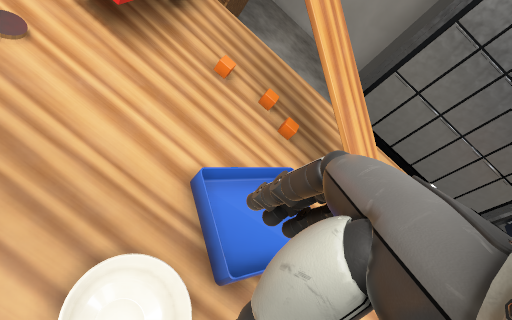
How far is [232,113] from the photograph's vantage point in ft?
2.24

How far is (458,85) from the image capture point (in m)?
2.26

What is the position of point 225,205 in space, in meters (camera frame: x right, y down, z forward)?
(-0.053, 0.080, 0.538)

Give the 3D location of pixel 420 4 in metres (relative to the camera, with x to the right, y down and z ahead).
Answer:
(1.495, -1.413, 2.792)

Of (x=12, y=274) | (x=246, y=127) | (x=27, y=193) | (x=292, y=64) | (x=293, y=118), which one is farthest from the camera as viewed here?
(x=292, y=64)

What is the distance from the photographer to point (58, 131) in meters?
0.44

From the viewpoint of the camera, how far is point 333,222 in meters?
0.08

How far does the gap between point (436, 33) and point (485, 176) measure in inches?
49.74

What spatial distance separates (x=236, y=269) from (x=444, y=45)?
2346 millimetres

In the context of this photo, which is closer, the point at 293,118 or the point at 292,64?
the point at 293,118

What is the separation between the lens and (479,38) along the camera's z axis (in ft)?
6.73

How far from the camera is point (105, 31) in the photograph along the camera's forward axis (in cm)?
59.4

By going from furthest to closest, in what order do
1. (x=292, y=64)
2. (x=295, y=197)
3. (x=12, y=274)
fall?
(x=292, y=64)
(x=12, y=274)
(x=295, y=197)

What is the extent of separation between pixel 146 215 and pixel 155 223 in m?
0.02

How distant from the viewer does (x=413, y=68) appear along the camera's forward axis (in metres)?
2.30

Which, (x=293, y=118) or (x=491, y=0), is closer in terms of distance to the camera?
(x=293, y=118)

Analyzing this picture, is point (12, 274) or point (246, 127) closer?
point (12, 274)

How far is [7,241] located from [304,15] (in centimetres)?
334.8

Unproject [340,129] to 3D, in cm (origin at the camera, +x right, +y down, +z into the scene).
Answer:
(15.2, -5.5, 55.4)

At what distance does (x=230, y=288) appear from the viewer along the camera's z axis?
1.529ft

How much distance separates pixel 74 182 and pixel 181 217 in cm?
15.6

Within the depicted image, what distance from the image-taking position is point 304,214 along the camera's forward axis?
17.8cm

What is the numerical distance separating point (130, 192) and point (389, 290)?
1.472 ft
